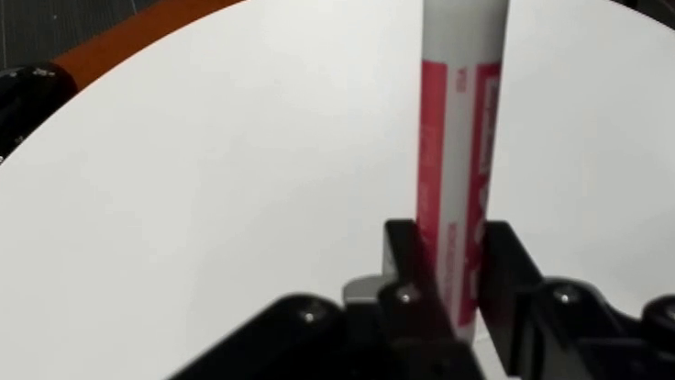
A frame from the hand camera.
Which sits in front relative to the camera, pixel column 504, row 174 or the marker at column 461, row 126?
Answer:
For pixel column 504, row 174 versus the marker at column 461, row 126, closer to the camera is the marker at column 461, row 126.
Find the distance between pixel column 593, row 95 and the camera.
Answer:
From the viewpoint of this photo, pixel column 593, row 95 is 394 millimeters away.
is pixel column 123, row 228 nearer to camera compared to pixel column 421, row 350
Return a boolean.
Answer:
false
